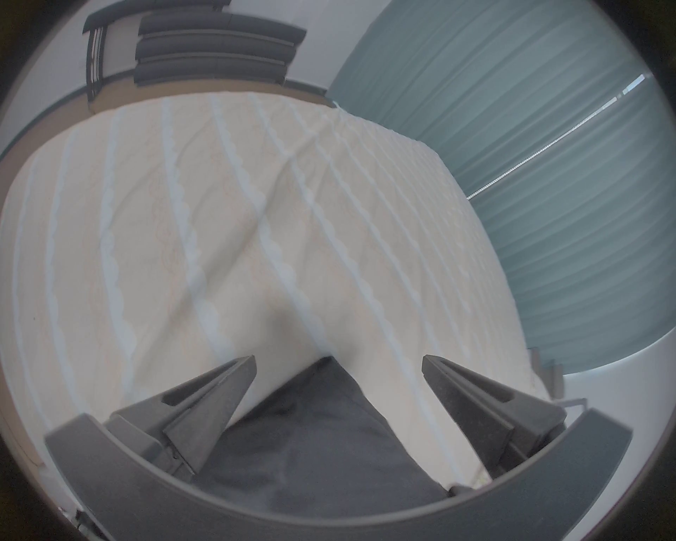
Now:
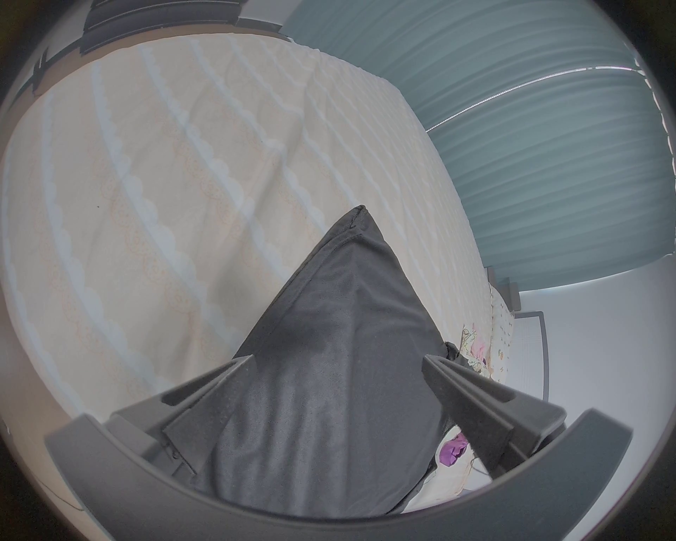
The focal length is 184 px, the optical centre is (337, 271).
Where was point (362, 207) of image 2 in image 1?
[335, 355]
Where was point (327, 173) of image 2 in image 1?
[284, 298]
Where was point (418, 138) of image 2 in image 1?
[458, 208]
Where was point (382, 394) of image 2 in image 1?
out of view
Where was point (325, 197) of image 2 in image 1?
[268, 343]
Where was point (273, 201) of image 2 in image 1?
[175, 354]
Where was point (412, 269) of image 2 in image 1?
[417, 421]
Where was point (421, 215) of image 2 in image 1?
[452, 325]
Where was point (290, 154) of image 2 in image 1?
[225, 271]
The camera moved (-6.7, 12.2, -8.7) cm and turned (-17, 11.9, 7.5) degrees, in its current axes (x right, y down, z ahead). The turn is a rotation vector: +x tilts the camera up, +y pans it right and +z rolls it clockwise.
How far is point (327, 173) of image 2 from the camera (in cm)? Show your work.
In image 1: (284, 298)
Lens distortion: too large to triangulate
Estimated depth ≈ 23.9 cm
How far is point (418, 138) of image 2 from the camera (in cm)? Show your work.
In image 1: (458, 208)
Lens distortion: too large to triangulate
Estimated depth ≈ 64.5 cm
